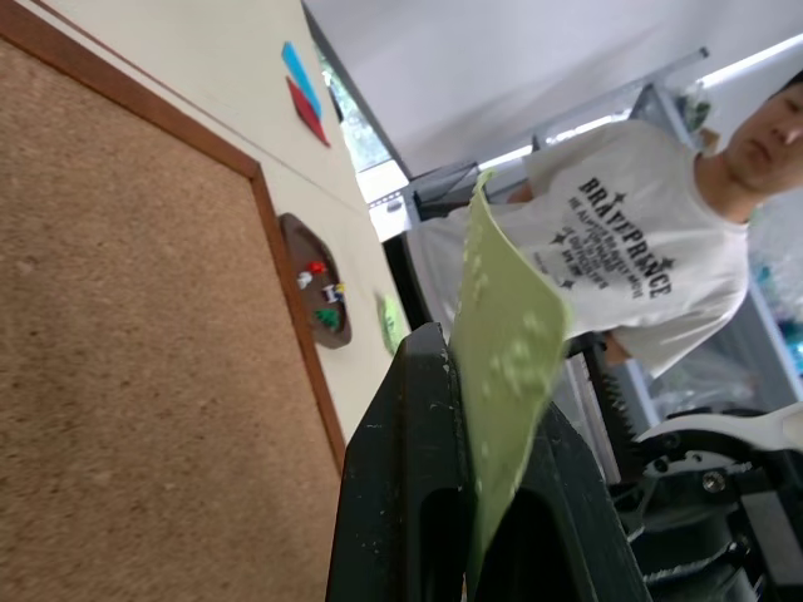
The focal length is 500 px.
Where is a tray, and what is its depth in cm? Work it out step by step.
Pixel: (304, 238)
Opposite edges: (297, 217), (340, 347)
Span in the image = sqrt((340 - 297)^2 + (347 - 217)^2) = 137 px
Real span: about 9.9 cm
Distance = focal length * real span / span in the image = 500 * 9.9 / 137 = 36.1 cm
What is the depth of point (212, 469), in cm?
18.0
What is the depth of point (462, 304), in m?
0.077
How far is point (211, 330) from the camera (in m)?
0.210
